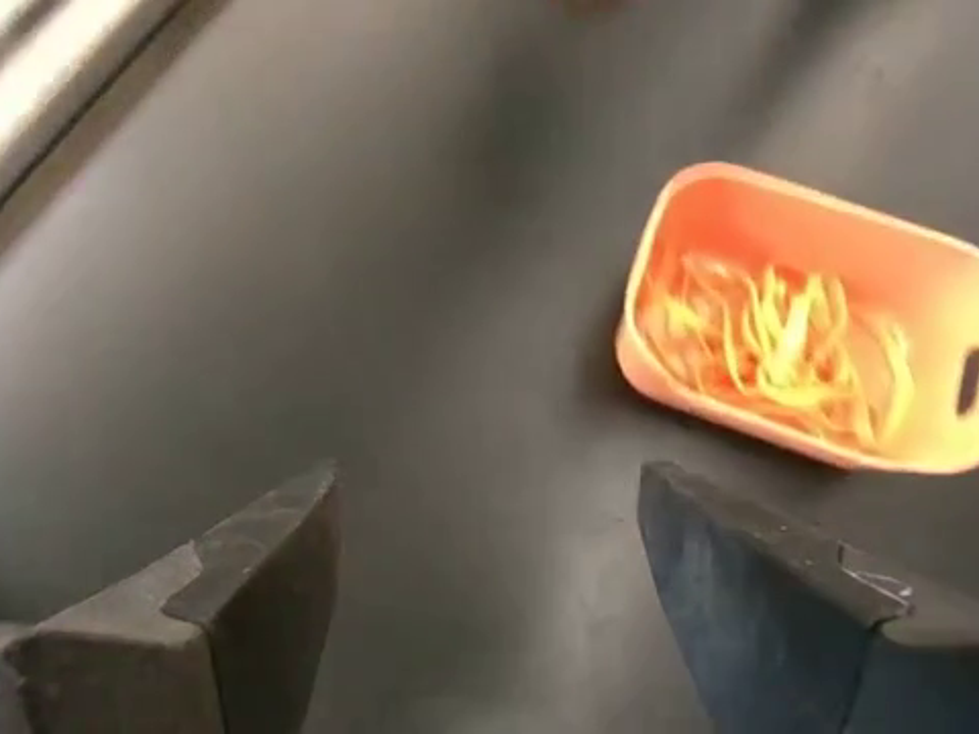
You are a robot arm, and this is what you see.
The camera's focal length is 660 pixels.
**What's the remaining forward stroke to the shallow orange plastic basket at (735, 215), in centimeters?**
22.0

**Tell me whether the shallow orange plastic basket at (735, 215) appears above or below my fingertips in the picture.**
above

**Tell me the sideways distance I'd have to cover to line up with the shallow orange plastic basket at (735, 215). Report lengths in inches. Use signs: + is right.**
5.2

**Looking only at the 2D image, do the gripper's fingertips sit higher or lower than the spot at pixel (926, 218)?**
lower

